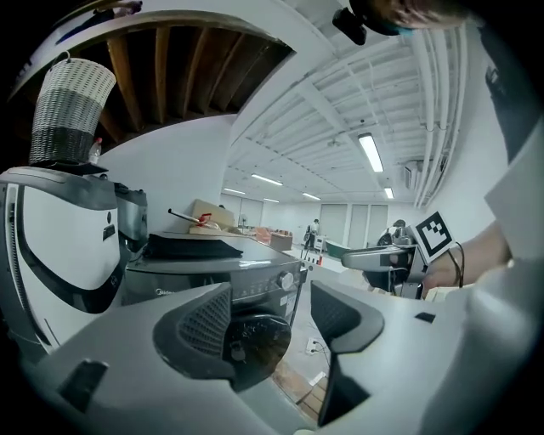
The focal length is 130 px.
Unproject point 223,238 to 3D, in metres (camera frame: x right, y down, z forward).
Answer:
(-0.296, 0.118, 0.758)

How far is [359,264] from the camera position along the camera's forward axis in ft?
0.582

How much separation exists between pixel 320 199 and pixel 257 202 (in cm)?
294.0

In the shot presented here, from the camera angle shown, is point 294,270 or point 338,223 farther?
point 338,223

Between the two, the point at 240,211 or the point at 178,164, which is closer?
the point at 178,164

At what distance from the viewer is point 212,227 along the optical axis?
3.657ft

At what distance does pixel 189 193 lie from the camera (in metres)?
1.444

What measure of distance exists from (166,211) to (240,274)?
149.1cm

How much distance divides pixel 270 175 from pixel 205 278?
431.5cm

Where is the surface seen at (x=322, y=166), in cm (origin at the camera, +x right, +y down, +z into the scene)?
(134.9, -140.1, 311.3)

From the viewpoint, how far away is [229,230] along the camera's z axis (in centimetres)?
160.8

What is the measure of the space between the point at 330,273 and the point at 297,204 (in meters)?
4.351

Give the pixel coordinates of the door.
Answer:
(256, 339)

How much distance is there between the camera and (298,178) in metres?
4.221

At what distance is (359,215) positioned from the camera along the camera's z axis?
5.238 m

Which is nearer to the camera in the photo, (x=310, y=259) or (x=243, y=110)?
(x=243, y=110)

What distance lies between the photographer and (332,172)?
11.025 feet

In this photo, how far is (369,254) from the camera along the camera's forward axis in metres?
0.168
